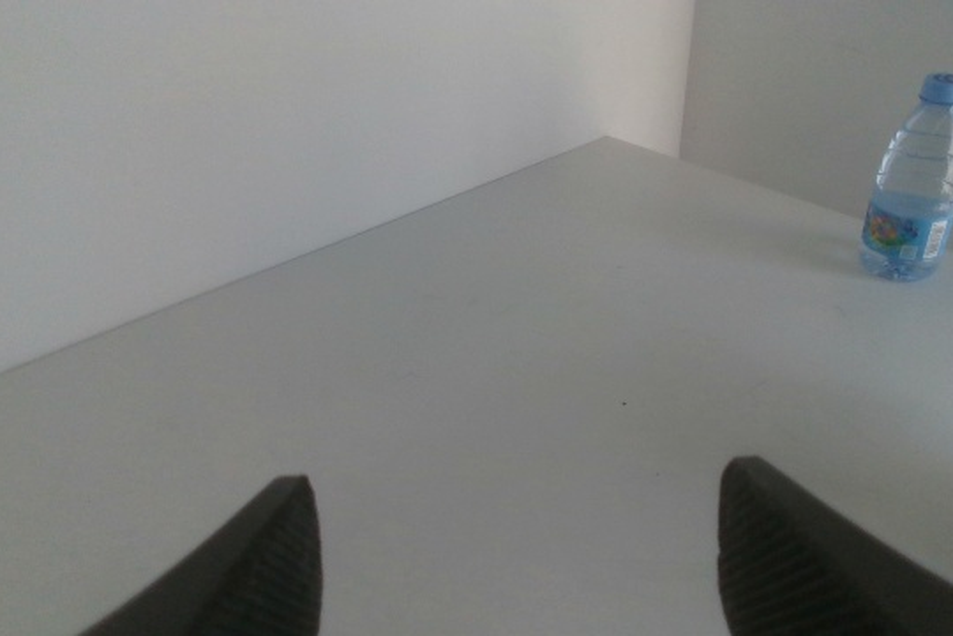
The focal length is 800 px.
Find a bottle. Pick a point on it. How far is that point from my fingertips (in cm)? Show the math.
Where the fingertips would meet: pixel (528, 524), depth ~ 11.9 cm
Bottle: pixel (918, 182), depth ~ 61.7 cm
Forward = object depth - fingertip depth = 61.7 - 11.9 = 49.8 cm
Right of the fingertips ~ 31.6 cm
Down from the fingertips ~ -13.3 cm
Straight-line distance = sqrt(forward**2 + right**2 + down**2) = sqrt(49.8**2 + 31.6**2 + (-13.3)**2) = 60.5 cm
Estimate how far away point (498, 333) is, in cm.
63.3
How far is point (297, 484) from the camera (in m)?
0.11
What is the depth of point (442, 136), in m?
0.80
